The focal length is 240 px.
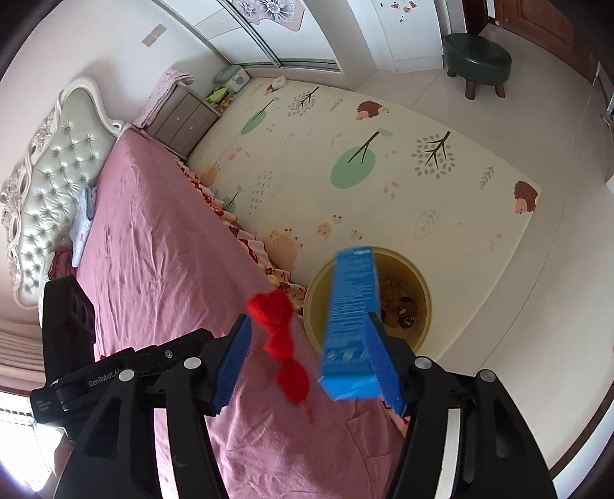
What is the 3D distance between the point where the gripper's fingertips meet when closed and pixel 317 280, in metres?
0.420

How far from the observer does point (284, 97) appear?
1186 mm

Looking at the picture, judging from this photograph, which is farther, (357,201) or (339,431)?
(357,201)

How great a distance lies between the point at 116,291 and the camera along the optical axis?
550 millimetres

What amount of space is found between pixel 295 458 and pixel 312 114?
4.230 ft

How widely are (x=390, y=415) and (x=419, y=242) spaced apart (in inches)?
21.53

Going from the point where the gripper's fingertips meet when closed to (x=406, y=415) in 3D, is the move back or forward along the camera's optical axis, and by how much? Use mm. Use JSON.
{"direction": "back", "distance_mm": 66}

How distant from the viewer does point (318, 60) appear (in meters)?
0.936

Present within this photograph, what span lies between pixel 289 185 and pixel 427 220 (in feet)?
1.924

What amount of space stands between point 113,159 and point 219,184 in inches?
32.49

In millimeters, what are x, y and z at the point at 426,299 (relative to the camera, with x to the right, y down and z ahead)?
(249, 84, 434)

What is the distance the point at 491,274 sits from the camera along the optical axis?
1.899 feet

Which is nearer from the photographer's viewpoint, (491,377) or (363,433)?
(491,377)

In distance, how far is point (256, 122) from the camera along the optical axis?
4.033ft

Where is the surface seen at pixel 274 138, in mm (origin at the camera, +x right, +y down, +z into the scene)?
(-162, -626, 1118)

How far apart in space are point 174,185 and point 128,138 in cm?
85.0

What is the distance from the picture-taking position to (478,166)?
0.648 meters

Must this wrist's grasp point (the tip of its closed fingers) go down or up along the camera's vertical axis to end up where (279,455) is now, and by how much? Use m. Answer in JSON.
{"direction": "down", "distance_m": 0.222}

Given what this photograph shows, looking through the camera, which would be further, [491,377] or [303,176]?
[303,176]

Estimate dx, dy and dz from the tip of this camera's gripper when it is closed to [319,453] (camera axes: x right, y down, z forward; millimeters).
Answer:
(16, 215, 98)

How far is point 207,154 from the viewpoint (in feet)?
4.512

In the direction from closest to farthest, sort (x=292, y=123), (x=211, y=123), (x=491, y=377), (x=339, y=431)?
(x=491, y=377)
(x=339, y=431)
(x=292, y=123)
(x=211, y=123)

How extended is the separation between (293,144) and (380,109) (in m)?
0.448

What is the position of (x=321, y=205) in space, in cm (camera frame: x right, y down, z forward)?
(6.1, -20.4, 90.4)

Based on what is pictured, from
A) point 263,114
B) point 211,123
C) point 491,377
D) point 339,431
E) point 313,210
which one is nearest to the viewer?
point 491,377

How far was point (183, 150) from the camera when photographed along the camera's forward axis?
144.0 cm

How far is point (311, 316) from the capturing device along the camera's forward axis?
53.8 cm
